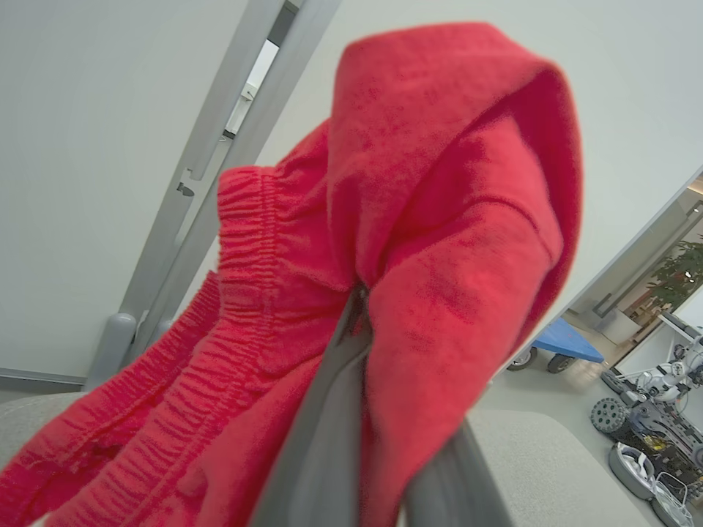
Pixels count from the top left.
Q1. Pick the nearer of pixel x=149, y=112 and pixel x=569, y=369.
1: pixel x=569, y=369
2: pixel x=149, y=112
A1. 2

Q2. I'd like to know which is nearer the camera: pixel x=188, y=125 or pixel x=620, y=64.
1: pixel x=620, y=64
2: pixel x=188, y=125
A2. 2

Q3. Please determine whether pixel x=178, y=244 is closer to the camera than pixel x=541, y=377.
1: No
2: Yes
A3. 2

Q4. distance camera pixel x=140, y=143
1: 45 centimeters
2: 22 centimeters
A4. 1

